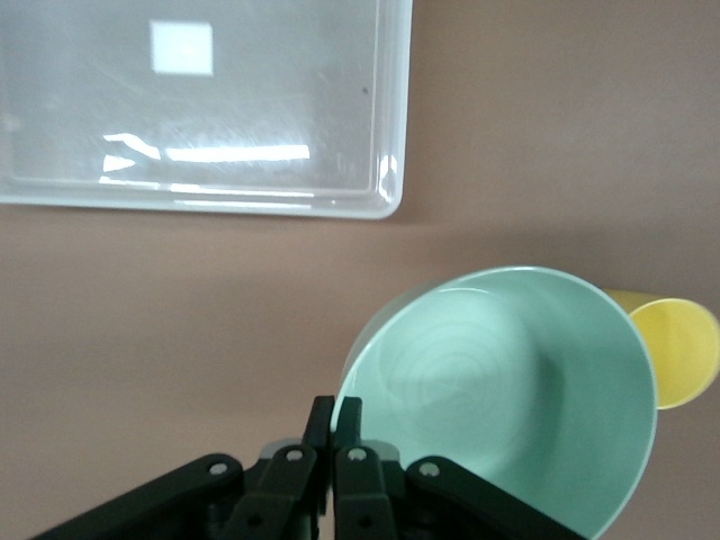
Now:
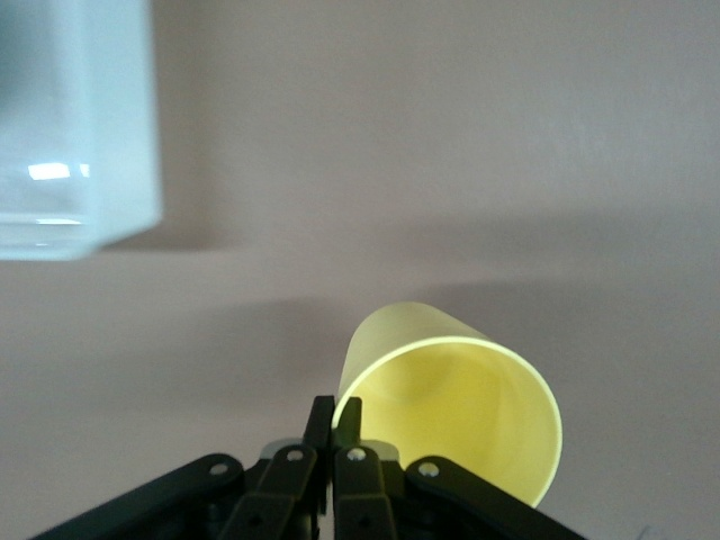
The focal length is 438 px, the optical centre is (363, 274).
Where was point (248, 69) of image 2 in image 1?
[463, 75]
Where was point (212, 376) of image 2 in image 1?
hidden
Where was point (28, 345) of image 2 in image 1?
[256, 298]
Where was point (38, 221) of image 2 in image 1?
[278, 194]
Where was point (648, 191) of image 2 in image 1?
out of view
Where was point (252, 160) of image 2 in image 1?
[459, 151]
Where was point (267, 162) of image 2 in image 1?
[471, 153]
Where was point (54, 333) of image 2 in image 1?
[278, 289]
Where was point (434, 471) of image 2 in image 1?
on the gripper
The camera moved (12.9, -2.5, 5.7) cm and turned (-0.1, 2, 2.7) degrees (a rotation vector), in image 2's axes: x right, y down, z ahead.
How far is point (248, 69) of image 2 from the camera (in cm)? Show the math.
Match in image 1: (463, 75)
Lens distortion: small
Without the rotation = (463, 75) rotated by (0.1, -2, -2.7) degrees = (438, 71)
Shift in x = 438 − 248 = 190 px
Pixels from centre = 438 − 363 = 75 px
Depth = (focal length × move right − pixels from centre × move ahead) ÷ shift = (438 × 12.9 − 75 × 5.7) ÷ 190 = (5650.2 − 427.5) ÷ 190 = 5222.7 ÷ 190 = 27.5 cm
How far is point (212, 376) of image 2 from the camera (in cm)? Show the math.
Match in image 1: hidden, so can't triangulate
Estimated depth ≈ 30.4 cm
